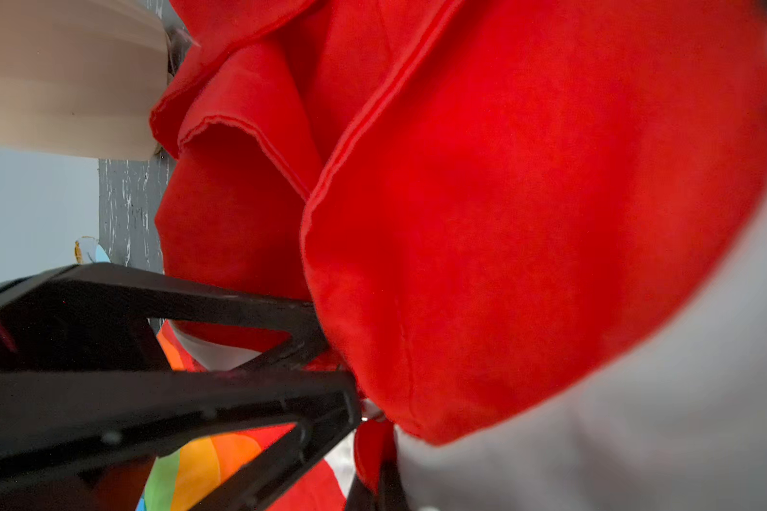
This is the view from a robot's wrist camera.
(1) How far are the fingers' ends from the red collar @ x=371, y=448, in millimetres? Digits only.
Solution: 12
